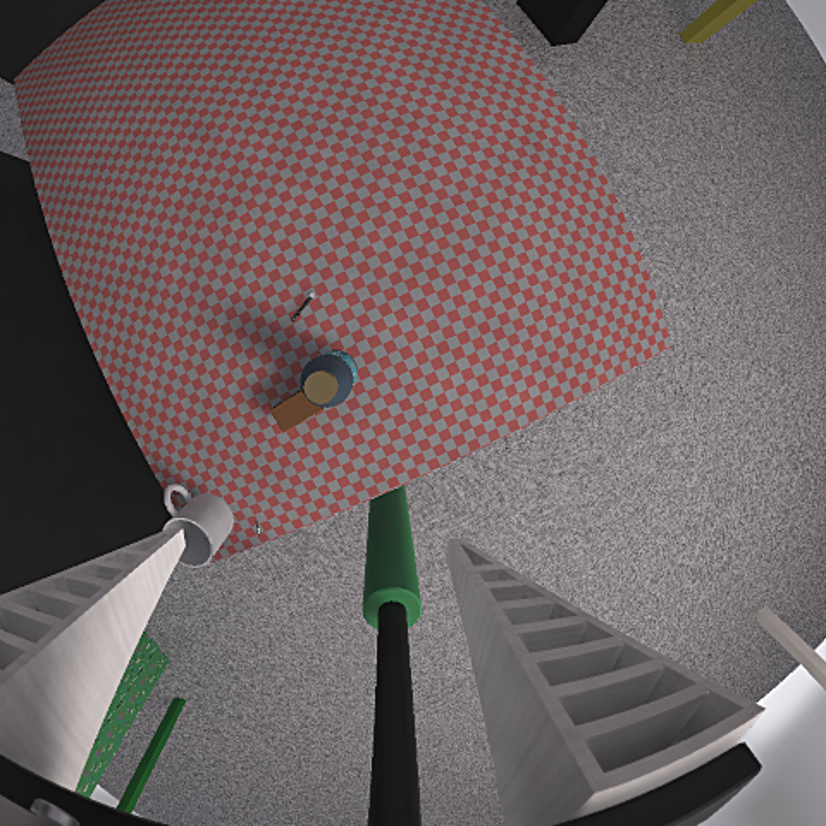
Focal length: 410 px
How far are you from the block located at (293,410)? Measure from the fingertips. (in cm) 39.4 centimetres
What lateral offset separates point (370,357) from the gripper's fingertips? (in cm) right 2.8 centimetres
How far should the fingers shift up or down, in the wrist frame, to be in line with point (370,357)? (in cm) up 0.5 centimetres
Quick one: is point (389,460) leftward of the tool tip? no
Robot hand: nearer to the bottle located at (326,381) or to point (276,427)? the bottle located at (326,381)
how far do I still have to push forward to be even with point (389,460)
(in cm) 42.0 centimetres
